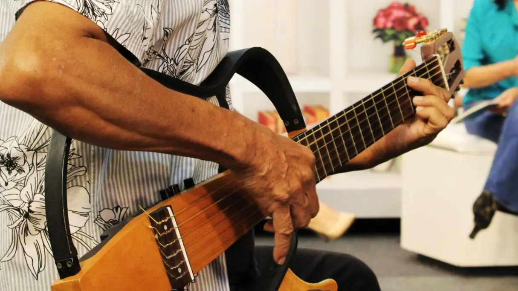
Physically, the guitar bridge at <172, 248> is about 10.4 cm in length.
The black sandal at <482, 212> lies at roughly 253.9 cm from the camera.
Along the camera's viewing axis, the guitar bridge at <172, 248> is 103.6 cm out.
The black guitar frame at <210, 87> is approximately 37.2 cm in width.
The guitar bridge at <172, 248> measures 2.9 cm across.
The breadth of the black sandal at <482, 212> is about 6.5 cm.
